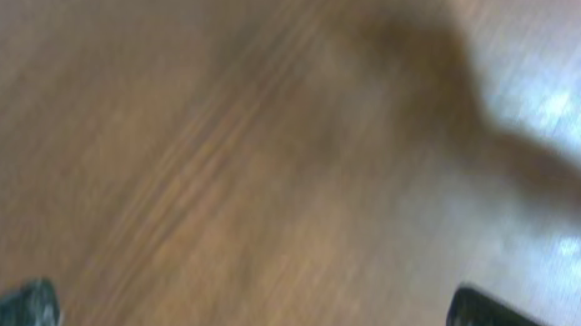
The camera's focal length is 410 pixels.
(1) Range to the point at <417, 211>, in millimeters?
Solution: 267 millimeters
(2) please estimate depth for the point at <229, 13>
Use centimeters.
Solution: 30.1 centimeters
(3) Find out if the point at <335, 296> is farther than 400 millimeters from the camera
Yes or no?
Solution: no
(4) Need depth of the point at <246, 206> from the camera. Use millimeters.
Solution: 260 millimeters
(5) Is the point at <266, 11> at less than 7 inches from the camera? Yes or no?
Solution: no
